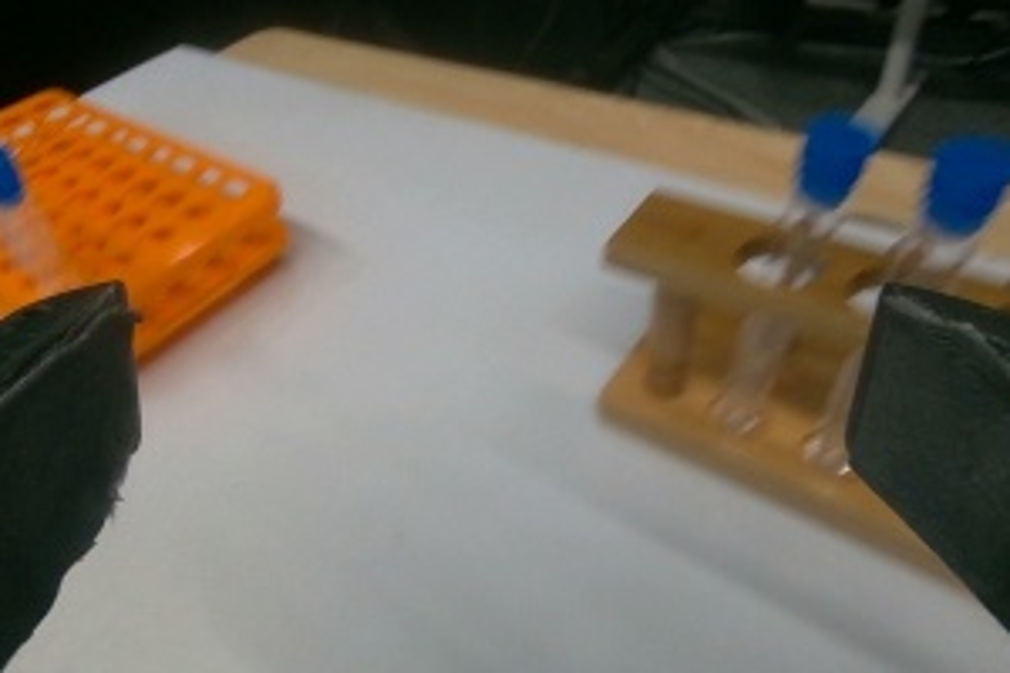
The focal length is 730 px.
Operator: Grasp planning: width of the blue cap at pixel column 981, row 159?
Robot: 1.6 cm
Operator: The blue cap at pixel column 981, row 159 or the orange rack at pixel column 156, row 213: which one is nearer the camera?
(1) the blue cap (2) the orange rack
Robot: (1) the blue cap
Operator: how far is the blue cap at pixel column 981, row 159 from the orange rack at pixel column 156, row 213 in real life
(1) 53.5 cm (2) 30.9 cm (3) 10.3 cm (4) 17.9 cm
Robot: (2) 30.9 cm
